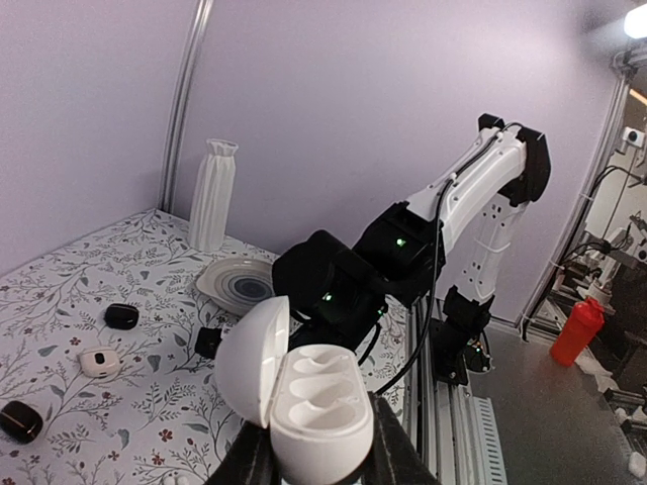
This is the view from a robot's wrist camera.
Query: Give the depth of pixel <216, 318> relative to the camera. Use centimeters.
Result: roughly 54.6 cm
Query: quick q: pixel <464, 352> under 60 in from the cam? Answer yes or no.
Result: yes
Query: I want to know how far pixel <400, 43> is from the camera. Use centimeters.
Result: roughly 65.9 cm
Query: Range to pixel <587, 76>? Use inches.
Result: roughly 22.4 in
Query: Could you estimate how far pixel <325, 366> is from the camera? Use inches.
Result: roughly 3.5 in
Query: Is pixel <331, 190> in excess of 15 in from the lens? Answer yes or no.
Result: yes
